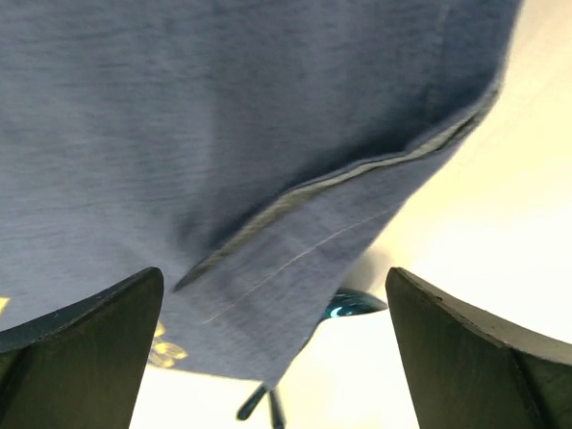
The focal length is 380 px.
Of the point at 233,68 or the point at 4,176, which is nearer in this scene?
the point at 233,68

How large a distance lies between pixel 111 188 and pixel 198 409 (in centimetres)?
23.0

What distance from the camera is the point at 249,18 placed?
0.345 feet

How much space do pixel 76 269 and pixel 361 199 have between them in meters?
0.135

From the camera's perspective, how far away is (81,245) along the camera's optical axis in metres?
0.166

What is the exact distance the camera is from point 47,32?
106 millimetres

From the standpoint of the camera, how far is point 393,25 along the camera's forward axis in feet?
0.352

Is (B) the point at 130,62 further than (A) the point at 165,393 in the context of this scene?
No

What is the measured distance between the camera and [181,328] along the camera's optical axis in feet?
0.607

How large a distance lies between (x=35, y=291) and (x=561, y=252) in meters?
0.259

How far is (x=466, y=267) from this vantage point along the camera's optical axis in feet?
0.620

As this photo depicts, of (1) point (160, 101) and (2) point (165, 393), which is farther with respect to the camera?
(2) point (165, 393)

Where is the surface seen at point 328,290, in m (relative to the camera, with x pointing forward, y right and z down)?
(0.173, 0.019, 0.035)

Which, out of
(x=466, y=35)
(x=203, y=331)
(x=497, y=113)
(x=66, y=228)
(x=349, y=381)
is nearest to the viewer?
(x=466, y=35)

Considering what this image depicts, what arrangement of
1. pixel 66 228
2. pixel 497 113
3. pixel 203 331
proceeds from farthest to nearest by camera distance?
1. pixel 203 331
2. pixel 66 228
3. pixel 497 113

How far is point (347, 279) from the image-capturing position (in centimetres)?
19.0

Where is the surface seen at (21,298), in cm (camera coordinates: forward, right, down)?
(18.4, -13.2, 4.2)

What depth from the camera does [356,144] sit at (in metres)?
0.132

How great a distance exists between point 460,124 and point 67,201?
0.147m

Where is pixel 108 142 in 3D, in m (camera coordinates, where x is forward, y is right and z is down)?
(0.131, -0.062, -0.025)

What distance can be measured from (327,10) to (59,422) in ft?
0.393

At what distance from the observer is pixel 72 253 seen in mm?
169

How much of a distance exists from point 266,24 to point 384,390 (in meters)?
0.275
